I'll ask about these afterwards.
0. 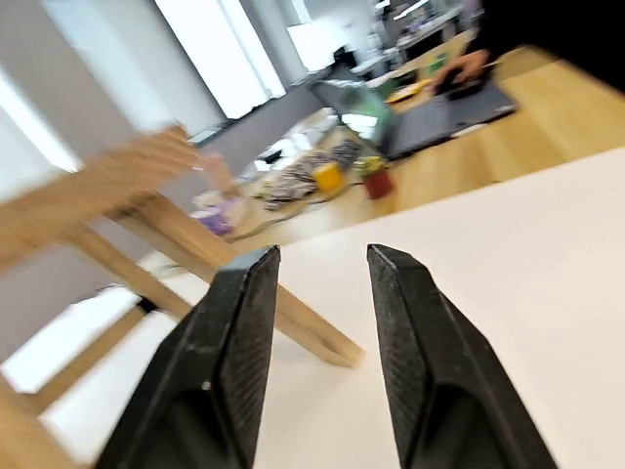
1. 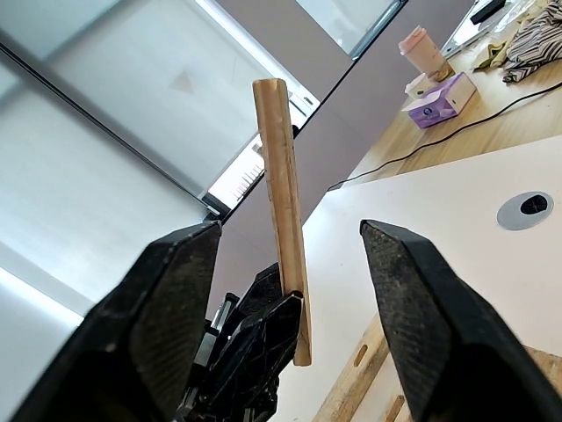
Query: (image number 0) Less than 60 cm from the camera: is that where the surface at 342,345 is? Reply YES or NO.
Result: YES
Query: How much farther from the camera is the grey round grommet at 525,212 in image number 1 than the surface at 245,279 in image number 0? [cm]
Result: 24.5
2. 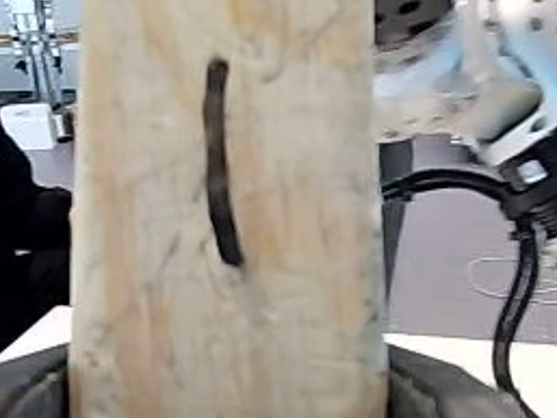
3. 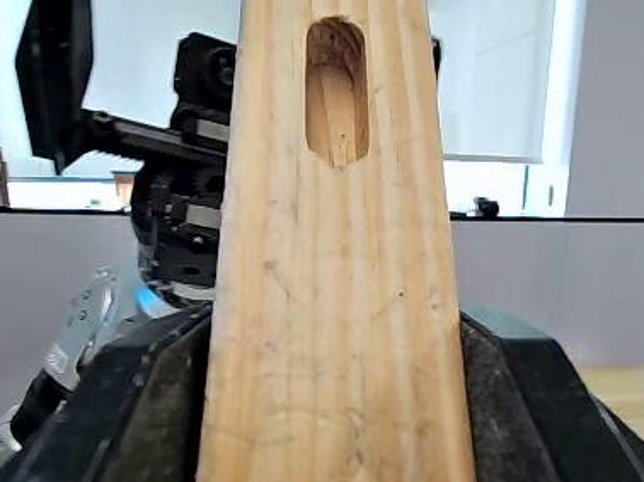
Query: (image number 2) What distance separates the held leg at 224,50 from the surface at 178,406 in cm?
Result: 4.5
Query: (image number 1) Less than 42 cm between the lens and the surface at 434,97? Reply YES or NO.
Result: NO
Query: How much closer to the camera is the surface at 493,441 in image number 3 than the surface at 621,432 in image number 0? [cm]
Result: 7.9
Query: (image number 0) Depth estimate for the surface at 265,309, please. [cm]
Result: 7.8
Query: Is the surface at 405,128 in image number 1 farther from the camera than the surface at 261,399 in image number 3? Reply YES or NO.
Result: YES
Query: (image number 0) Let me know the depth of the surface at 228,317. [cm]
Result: 6.0
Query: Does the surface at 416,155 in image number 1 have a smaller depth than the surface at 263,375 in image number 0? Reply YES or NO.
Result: NO
